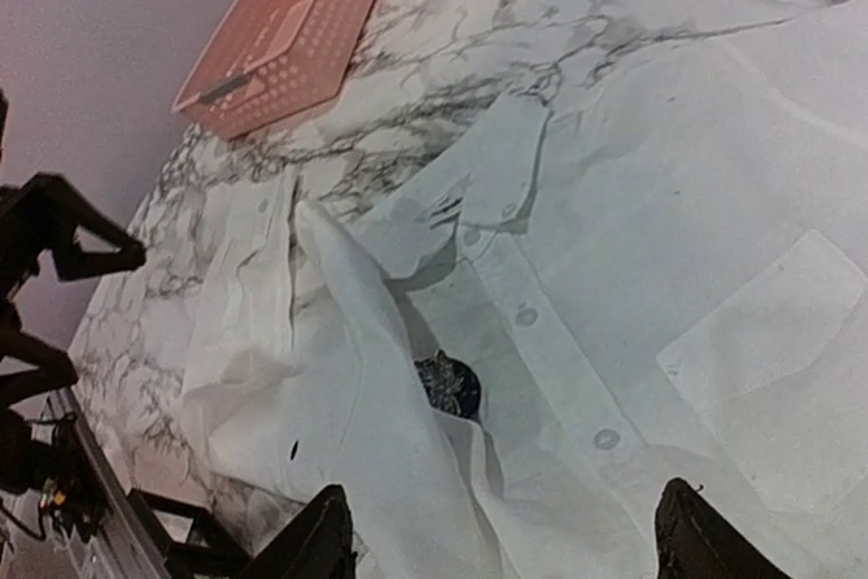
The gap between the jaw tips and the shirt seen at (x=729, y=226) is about 21.9 cm.
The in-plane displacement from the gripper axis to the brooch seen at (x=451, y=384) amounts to 2.6 cm left and 10.3 cm down.
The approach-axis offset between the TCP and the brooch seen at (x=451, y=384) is 16.0 cm.
